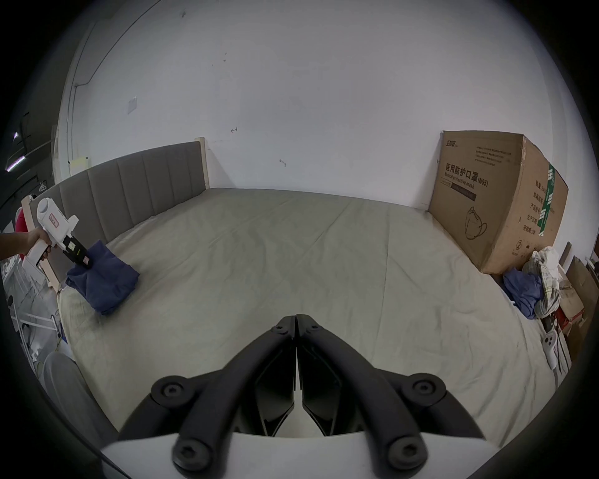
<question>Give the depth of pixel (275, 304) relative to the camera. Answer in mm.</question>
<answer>332 mm</answer>
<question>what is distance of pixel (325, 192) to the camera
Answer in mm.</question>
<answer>1044 mm</answer>
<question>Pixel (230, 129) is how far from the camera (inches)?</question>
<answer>37.6 in</answer>
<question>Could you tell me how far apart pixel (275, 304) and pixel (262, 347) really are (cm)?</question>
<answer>27.6 cm</answer>
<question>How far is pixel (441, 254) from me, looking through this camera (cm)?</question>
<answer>48.6 cm</answer>
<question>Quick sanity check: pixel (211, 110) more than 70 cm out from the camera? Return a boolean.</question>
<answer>true</answer>
